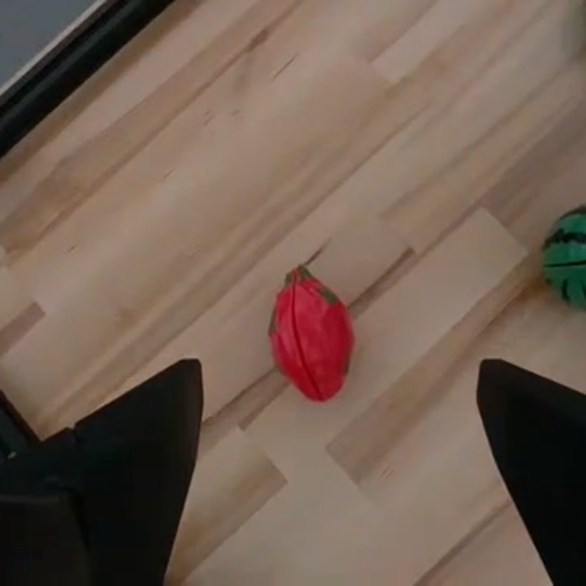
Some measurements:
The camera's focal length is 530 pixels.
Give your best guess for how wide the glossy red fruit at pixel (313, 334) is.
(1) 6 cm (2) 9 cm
1
